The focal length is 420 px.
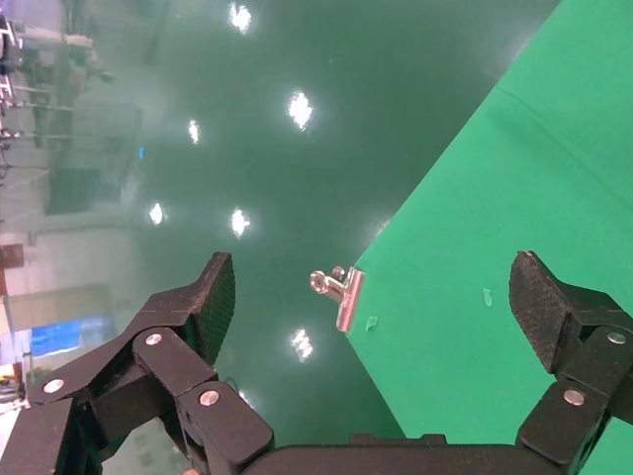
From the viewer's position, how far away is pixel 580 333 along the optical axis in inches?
4.25

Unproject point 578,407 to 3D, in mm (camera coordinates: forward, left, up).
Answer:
(79, -50, -32)

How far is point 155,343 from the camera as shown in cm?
10.5

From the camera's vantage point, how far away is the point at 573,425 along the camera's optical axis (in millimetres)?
76

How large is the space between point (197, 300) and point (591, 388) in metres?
0.100

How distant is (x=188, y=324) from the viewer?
0.118 m

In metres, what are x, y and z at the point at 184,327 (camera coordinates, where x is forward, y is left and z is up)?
(0.114, 0.035, -0.024)

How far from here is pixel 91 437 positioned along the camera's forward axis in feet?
0.315

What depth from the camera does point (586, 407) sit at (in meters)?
0.080

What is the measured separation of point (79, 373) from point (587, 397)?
0.107 metres

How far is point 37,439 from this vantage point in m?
0.081

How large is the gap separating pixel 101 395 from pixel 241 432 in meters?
0.037

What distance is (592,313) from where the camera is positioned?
0.365ft

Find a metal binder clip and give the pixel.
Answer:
(341,295)
